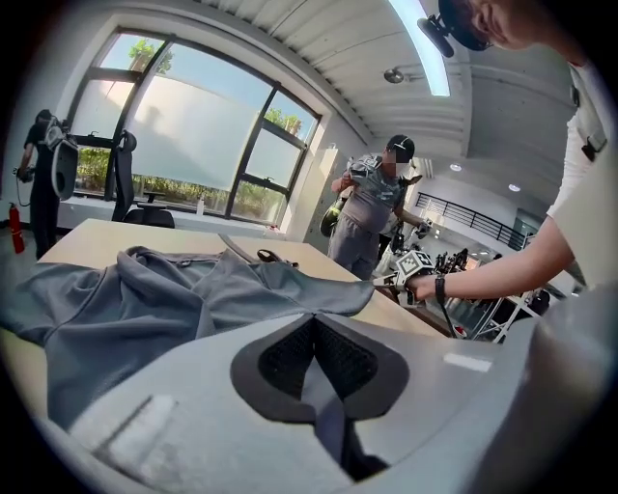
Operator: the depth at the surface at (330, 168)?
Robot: 182.8cm
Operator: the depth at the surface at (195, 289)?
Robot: 21.9cm
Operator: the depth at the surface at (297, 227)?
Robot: 216.7cm
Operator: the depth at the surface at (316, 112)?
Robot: 199.6cm
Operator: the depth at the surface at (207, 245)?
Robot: 40.7cm
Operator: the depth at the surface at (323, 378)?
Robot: 15.8cm
